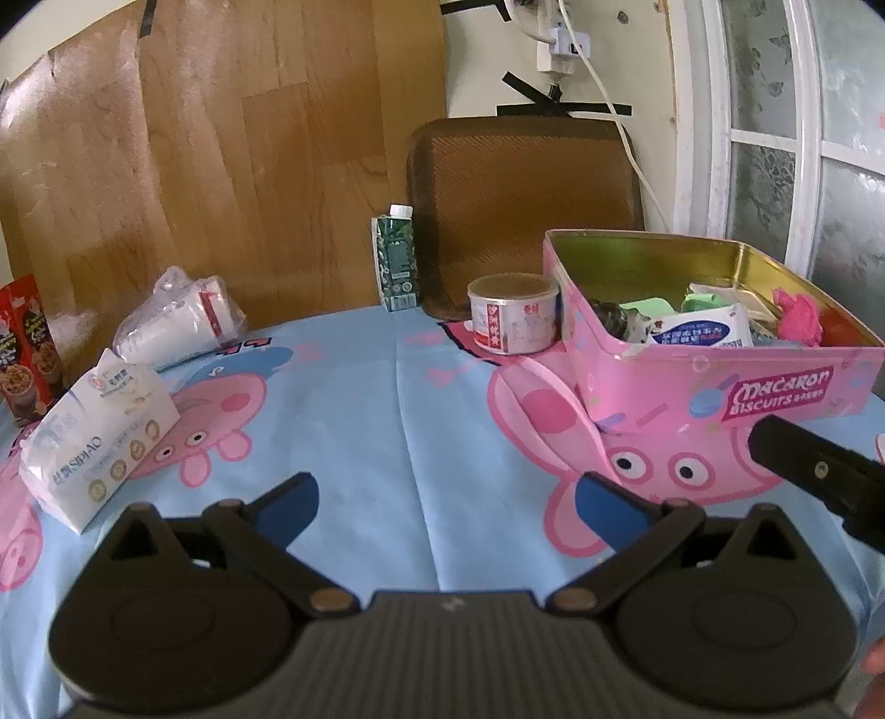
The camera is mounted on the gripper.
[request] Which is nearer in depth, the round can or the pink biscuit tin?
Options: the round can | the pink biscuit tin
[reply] the pink biscuit tin
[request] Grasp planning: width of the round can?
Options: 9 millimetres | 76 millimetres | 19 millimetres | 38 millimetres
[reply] 76 millimetres
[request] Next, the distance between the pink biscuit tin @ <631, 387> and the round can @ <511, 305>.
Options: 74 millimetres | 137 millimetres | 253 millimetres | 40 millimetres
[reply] 137 millimetres
